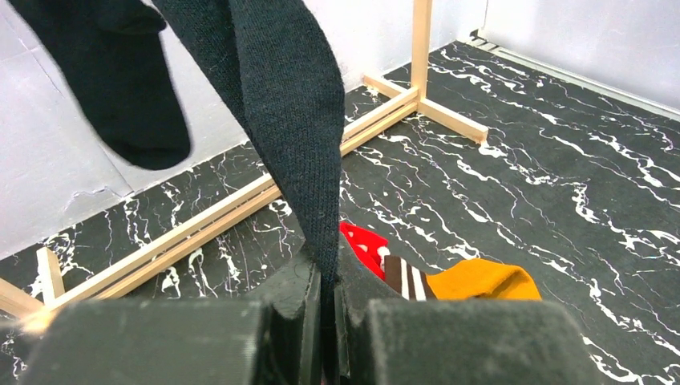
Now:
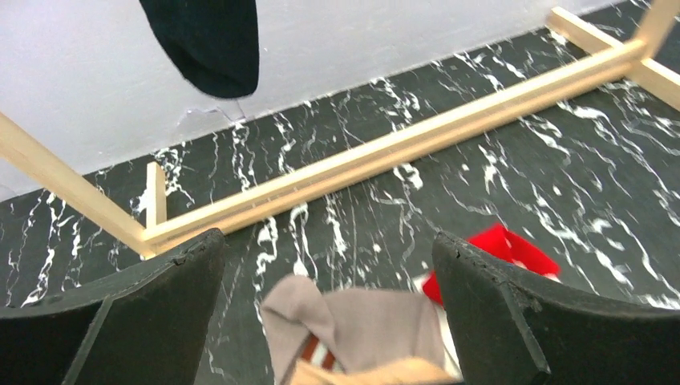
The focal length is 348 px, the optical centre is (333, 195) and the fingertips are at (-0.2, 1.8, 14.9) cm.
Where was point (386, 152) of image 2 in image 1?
[259, 191]
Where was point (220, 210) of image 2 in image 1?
[120, 268]
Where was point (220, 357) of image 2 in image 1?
out of view
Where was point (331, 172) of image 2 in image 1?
[217, 215]
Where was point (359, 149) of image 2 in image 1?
[238, 192]
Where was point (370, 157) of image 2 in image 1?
[247, 196]
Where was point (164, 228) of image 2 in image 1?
[65, 298]
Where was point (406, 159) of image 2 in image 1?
[276, 195]
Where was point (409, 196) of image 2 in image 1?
[283, 222]
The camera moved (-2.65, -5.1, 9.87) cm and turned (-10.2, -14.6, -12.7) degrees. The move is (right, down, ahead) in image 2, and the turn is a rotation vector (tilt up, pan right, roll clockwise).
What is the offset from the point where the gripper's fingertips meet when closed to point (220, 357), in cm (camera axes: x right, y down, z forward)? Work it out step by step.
Same point in image 1: out of view, so can't triangulate
Estimated depth ≈ 31.4 cm
Right of the camera = (x − centre x) × depth / focal length = (220 − 333) × 31.4 / 348 = -10.2 cm
Down from the camera = (y − centre y) × depth / focal length = (357 − 195) × 31.4 / 348 = 14.6 cm
Offset = (right, down, depth) − fingertips = (-10.2, 14.6, 31.4) − (-0.2, 1.8, 14.9) = (-10.0, 12.8, 16.5) cm
Would the fingertips close on that exact spot? no
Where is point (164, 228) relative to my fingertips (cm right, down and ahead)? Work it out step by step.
Same point in image 1: (65, 298)
Lens distortion: small
Corrected for the turn = (65, 298) rotated by (10.2, 14.6, 12.7) degrees = (182, 182)
Parallax in y = 182 − 228 = -46 px
Pixels from centre = 182 − 195 = -13 px
Depth = (focal length × move down − pixels from centre × move ahead) / parallax = (348 × (-5.1) − (-13) × 9.87) / (-46) = (-1774.8 − (-128.31)) / (-46) = -1646.49 / (-46) = 35.8 cm
Right of the camera ≈ -17.5 cm
Down from the camera ≈ 3.3 cm
Offset = (right, down, depth) − fingertips = (-17.5, 3.3, 35.8) − (-0.2, 1.8, 14.9) = (-17.3, 1.5, 20.9) cm
Would the fingertips close on that exact spot? no
